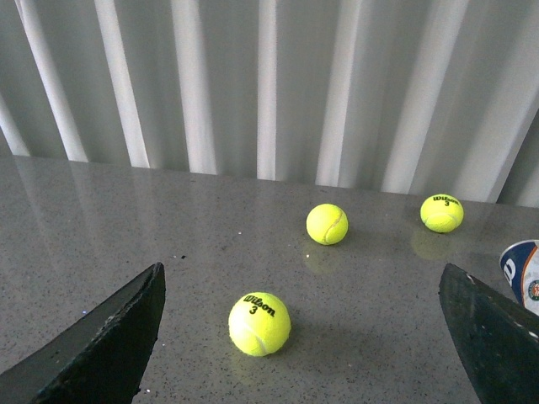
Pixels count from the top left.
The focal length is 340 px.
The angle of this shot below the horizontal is 30 deg.
